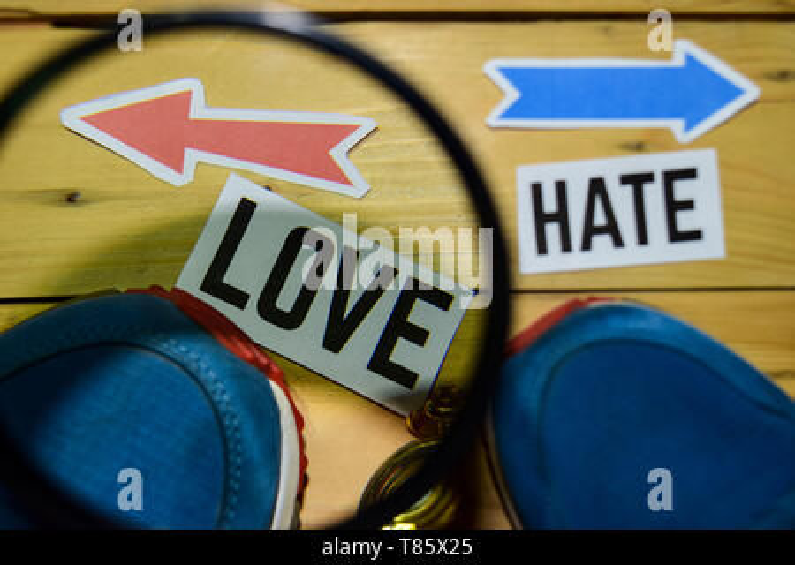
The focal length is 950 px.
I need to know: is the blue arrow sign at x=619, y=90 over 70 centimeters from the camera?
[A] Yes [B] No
[B] No
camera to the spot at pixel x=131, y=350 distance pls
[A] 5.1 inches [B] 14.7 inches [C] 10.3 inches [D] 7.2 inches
[C] 10.3 inches
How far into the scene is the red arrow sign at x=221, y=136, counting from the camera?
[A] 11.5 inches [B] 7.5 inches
[A] 11.5 inches
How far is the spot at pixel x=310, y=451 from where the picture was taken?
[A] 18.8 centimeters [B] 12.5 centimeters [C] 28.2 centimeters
[C] 28.2 centimeters
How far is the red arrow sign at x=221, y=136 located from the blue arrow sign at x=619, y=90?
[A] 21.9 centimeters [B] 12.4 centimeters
[B] 12.4 centimeters
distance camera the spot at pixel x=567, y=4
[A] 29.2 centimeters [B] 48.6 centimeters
[A] 29.2 centimeters
